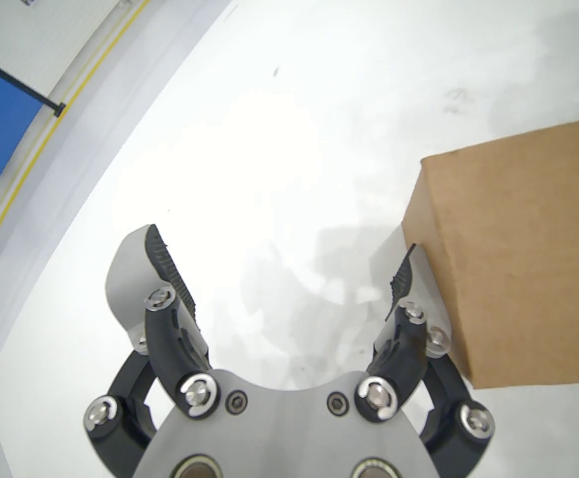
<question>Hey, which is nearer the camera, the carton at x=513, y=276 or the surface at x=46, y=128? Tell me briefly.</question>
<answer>The carton at x=513, y=276 is in front.</answer>
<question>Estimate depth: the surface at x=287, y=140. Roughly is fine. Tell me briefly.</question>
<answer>That's 21 centimeters.</answer>
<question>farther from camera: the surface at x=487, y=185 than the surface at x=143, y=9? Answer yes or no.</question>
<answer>no</answer>
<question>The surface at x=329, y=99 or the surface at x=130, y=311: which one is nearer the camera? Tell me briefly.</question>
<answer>The surface at x=130, y=311 is closer to the camera.</answer>
